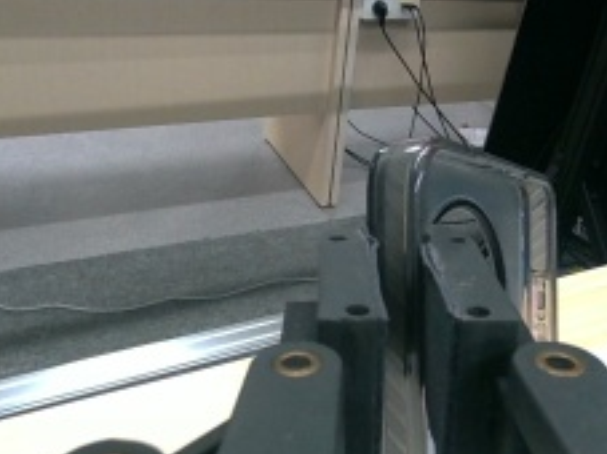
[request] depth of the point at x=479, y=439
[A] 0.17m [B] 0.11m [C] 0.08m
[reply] C
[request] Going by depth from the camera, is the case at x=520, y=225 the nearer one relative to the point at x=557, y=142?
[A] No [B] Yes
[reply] B
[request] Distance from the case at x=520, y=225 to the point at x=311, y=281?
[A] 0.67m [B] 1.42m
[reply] B
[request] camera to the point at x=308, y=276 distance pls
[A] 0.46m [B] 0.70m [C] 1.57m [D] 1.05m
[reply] C
